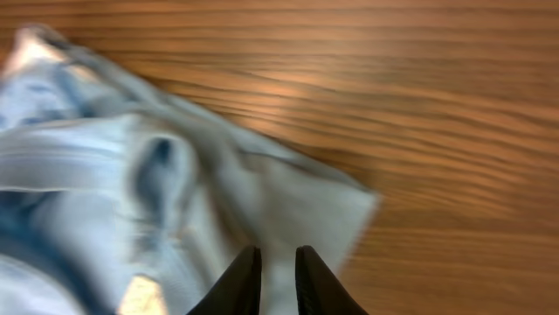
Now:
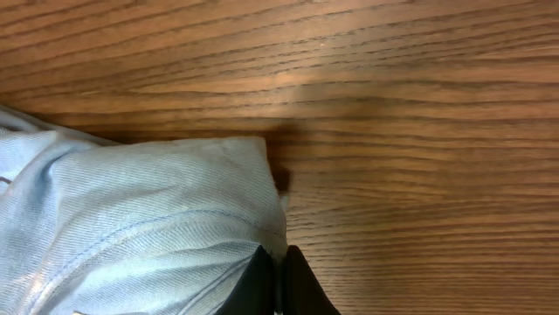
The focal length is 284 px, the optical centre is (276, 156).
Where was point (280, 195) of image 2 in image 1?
[364, 190]
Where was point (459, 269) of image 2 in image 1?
[509, 280]
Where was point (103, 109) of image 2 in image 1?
[214, 83]
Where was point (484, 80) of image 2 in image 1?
out of view
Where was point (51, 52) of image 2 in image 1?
[178, 22]
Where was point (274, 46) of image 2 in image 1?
[391, 59]
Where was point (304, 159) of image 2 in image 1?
[394, 161]
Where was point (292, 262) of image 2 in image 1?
on the gripper
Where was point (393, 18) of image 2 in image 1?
[498, 56]
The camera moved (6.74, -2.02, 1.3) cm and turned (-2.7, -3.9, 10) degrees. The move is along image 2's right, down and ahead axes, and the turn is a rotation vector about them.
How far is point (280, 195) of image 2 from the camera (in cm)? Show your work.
Match in image 1: (364, 190)
Lens distortion: small
Without the rotation = (364, 190) rotated by (2.7, 3.9, -10) degrees = (389, 159)
Parallax in x = 389 - 280 = 109 px
Pixels from centre = 389 - 276 = 113 px
Depth = (focal length * move right - pixels from centre * move ahead) / parallax = (284 * 6.74 - 113 * 1.3) / 109 = (1914.16 - 146.9) / 109 = 1767.26 / 109 = 16.2 cm
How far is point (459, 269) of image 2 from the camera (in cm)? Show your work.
Match in image 1: (509, 280)
Lens distortion: small
Without the rotation = (509, 280) rotated by (2.7, 3.9, -10) degrees = (557, 226)
Parallax in x = 557 - 459 = 98 px
Pixels from centre = 557 - 276 = 281 px
Depth = (focal length * move right - pixels from centre * move ahead) / parallax = (284 * 6.74 - 281 * 1.3) / 98 = (1914.16 - 365.3) / 98 = 1548.86 / 98 = 15.8 cm
